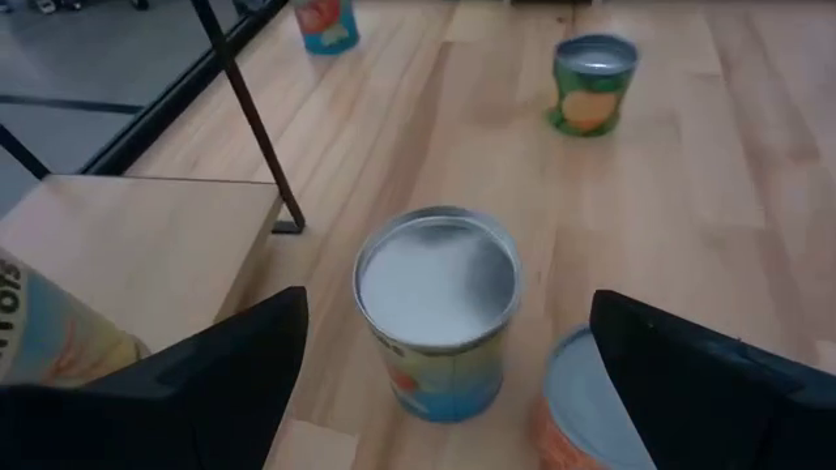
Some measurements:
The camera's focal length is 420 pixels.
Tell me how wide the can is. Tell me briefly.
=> About 5.8 centimeters.
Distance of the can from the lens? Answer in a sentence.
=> The depth is 16.2 centimeters.
